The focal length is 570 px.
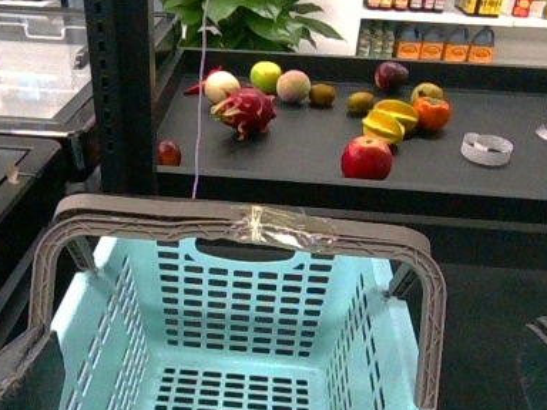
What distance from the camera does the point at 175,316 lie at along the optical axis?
2.192 ft

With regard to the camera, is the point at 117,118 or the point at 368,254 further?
the point at 117,118

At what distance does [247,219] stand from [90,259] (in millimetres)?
180

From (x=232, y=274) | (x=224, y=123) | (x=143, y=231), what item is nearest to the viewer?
(x=143, y=231)

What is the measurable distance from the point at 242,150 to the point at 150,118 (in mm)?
371

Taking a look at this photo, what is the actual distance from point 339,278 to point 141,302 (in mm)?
227

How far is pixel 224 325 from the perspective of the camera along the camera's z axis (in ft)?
2.203

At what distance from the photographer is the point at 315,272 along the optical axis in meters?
0.637

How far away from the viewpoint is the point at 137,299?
635 mm

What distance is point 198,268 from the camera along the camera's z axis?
63.8 centimetres

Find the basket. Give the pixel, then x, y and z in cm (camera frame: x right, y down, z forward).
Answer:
(96,368), at (-15.8, 14.6, 49.1)

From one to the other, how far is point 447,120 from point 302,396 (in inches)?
36.02

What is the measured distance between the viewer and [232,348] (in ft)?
2.255

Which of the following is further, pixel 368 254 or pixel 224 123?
pixel 224 123

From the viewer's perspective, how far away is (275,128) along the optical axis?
53.10 inches

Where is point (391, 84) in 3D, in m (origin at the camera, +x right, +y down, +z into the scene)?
(0.315, -0.324, 1.583)

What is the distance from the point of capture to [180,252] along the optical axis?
62.8 cm

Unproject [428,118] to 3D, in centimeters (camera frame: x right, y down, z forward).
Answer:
(35.8, -20.0, 136.8)
